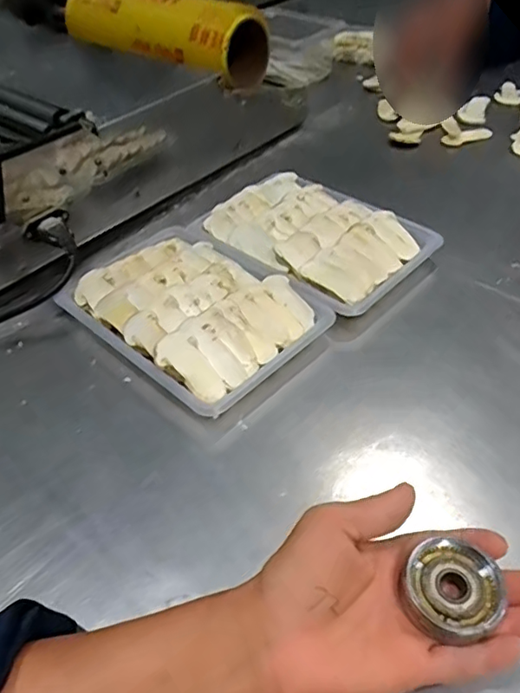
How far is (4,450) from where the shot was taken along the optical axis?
0.393 metres

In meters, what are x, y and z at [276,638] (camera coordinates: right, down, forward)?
(0.007, 0.133, 0.243)

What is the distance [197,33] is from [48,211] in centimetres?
34.5

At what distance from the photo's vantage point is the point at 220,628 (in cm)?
24.6

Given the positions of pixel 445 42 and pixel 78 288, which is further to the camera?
pixel 445 42

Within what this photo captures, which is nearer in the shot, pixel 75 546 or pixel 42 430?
pixel 75 546

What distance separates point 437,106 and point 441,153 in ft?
0.538

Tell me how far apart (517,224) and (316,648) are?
48.1 cm

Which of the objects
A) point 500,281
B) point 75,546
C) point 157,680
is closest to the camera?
point 157,680

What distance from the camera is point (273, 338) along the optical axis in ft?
1.426

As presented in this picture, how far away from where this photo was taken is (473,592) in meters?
0.269

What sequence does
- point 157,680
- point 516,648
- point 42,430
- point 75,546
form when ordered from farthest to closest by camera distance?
point 42,430 → point 75,546 → point 516,648 → point 157,680

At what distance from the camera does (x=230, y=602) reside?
0.253 m

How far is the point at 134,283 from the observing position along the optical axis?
1.574ft

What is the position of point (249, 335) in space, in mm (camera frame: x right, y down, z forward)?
(-9, -8, 434)

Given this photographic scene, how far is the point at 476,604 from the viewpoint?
0.265 m

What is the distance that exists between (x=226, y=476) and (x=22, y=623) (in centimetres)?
15.1

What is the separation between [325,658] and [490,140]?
2.124ft

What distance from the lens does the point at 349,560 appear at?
26.5 centimetres

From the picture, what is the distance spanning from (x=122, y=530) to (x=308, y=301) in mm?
233

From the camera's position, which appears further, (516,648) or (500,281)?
(500,281)

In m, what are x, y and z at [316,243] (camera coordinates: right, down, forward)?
(0.052, -0.094, 0.511)

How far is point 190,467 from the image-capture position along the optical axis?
375mm
